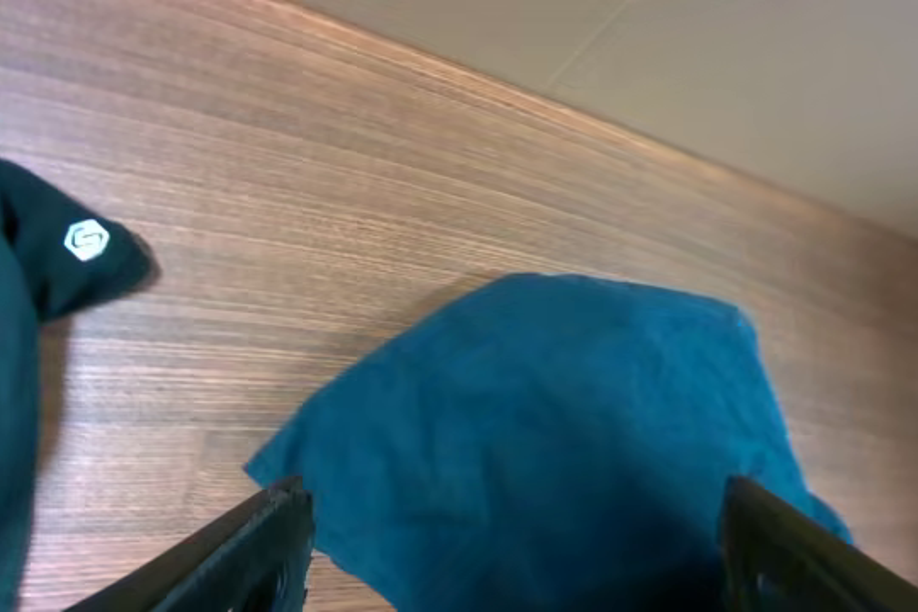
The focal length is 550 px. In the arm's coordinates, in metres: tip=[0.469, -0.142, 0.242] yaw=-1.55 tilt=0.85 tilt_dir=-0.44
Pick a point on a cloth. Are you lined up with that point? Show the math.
Cloth: pixel (62, 260)
Where the gripper would land if it went straight down: (313, 475)
Offset right in the picture ≈ -0.131 m
Offset up in the picture ≈ 0.100 m
Picture right, in the arm's axes = (cos(yaw), sin(yaw)) = (cos(-1.55), sin(-1.55)) = (0.021, -1.000)
Picture up, in the arm's axes = (-sin(yaw), cos(yaw)) = (1.000, 0.021)
Move = offset right × picture right + offset up × picture up = -0.131 × (0.021, -1.000) + 0.100 × (1.000, 0.021) = (0.097, 0.133) m
Goal = tip + move = (0.469, -0.142) + (0.097, 0.133) = (0.566, -0.009) m
Length of the move = √(0.097² + 0.133²) = 0.165 m
Lined up (within 0.02 m)? 0.165 ≥ 0.02, so no
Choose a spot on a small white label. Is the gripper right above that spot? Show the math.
Small white label: pixel (87, 237)
Where the gripper would land if it went straight down: (313, 475)
Offset right in the picture ≈ -0.123 m
Offset up in the picture ≈ 0.113 m
Picture right, in the arm's axes = (cos(yaw), sin(yaw)) = (cos(-1.55), sin(-1.55)) = (0.021, -1.000)
Picture up, in the arm's axes = (-sin(yaw), cos(yaw)) = (1.000, 0.021)
Move = offset right × picture right + offset up × picture up = -0.123 × (0.021, -1.000) + 0.113 × (1.000, 0.021) = (0.110, 0.125) m
Goal = tip + move = (0.469, -0.142) + (0.110, 0.125) = (0.579, -0.017) m
Length of the move = √(0.110² + 0.125²) = 0.167 m
Lined up (within 0.02 m)? 0.167 ≥ 0.02, so no
